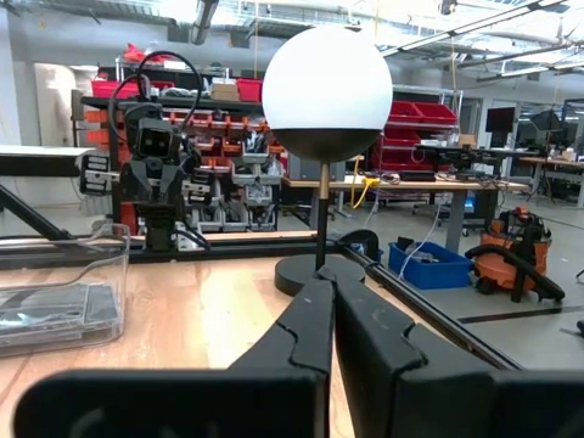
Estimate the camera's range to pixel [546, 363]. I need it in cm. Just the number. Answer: 186.0
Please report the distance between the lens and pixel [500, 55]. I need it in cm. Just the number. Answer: 507.8
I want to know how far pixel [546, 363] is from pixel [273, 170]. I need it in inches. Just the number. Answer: 67.2
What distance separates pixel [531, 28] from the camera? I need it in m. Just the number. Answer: 4.873
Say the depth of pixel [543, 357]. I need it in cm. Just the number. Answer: 190.5
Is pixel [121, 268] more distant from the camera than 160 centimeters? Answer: No
